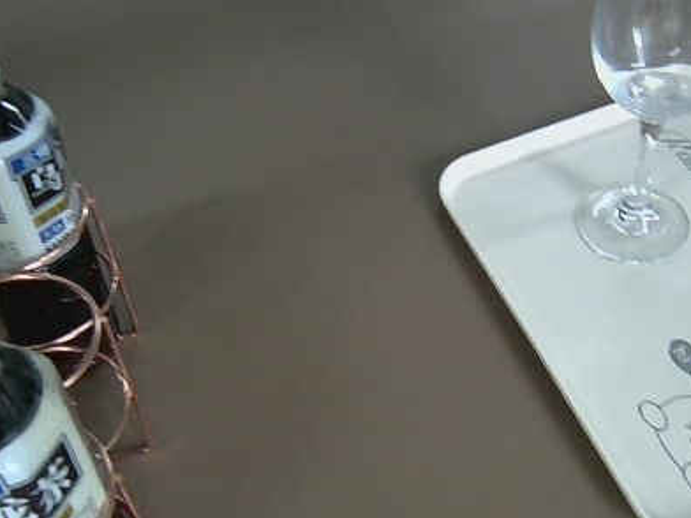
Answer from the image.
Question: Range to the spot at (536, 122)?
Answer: About 609 millimetres

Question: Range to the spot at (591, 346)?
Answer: About 470 millimetres

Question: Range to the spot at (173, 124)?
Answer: About 665 millimetres

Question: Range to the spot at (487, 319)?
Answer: About 495 millimetres

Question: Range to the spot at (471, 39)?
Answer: About 688 millimetres

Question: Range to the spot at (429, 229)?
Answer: About 552 millimetres

